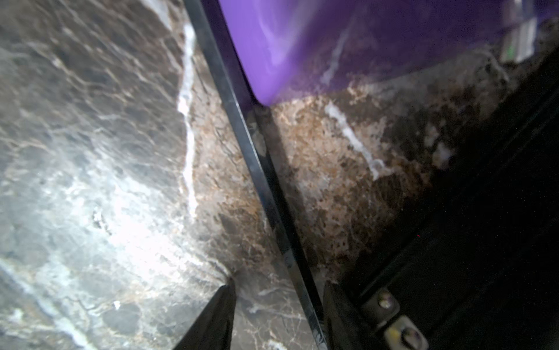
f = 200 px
What horizontal-and-vertical displacement aligns the gripper with the black hex key at (256,169) in centimetres?
Answer:
left by 0.9 cm and up by 5.5 cm
How far does the TCP still need to travel forward to reach the level of the black hex key at (256,169) in centimetres?
Answer:
approx. 1.1 cm
